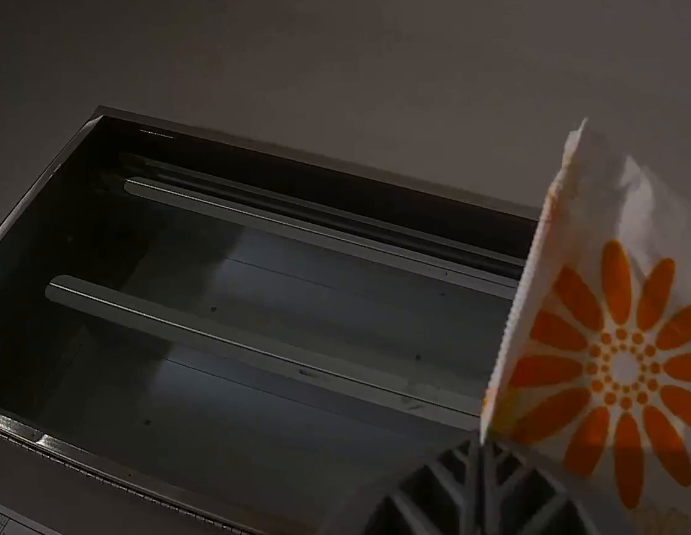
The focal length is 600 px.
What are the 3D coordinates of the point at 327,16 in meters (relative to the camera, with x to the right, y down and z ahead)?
(-0.029, -0.307, 0.738)

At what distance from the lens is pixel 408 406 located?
0.414m

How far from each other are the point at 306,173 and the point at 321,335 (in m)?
0.143

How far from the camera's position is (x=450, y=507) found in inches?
3.90

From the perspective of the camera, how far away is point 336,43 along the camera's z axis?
71.7 centimetres

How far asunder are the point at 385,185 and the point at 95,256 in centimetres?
29.5

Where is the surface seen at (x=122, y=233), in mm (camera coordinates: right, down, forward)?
(-221, -34, 622)

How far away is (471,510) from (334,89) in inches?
24.32

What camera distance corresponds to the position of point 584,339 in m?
0.131

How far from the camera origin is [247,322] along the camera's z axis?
56.2 cm

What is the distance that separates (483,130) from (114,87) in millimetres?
427

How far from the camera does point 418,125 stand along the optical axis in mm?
619

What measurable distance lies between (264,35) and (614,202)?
0.684 meters

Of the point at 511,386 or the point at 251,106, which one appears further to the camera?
the point at 251,106

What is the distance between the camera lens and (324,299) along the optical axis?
56.8 centimetres

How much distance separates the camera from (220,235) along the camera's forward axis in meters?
0.586

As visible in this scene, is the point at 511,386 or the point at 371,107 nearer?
the point at 511,386

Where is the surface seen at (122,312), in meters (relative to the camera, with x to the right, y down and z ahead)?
(-0.172, 0.034, 0.482)

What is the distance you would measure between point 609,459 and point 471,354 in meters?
0.396

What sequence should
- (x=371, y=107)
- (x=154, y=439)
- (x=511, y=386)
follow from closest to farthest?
(x=511, y=386) < (x=154, y=439) < (x=371, y=107)

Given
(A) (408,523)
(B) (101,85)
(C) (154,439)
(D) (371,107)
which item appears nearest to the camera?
(A) (408,523)

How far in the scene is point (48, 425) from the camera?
1.714 ft

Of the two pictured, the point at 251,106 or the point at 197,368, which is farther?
the point at 251,106
